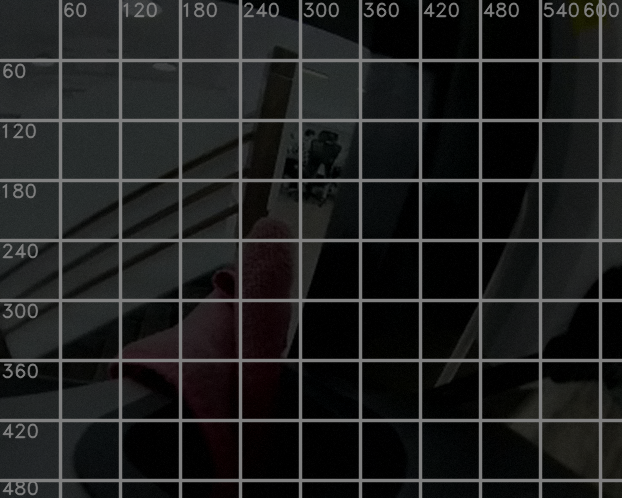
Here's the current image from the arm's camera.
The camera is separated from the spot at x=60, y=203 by 0.96m.
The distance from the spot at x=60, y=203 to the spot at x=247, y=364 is 1.62m.
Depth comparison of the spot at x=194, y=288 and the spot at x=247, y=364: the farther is the spot at x=194, y=288.
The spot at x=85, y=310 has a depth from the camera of 1.21m.
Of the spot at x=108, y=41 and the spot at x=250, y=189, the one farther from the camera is the spot at x=108, y=41.
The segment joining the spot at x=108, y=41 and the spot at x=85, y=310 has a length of 5.62m.
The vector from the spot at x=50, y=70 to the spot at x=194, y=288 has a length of 7.05m.
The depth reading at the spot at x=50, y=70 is 3.17m.
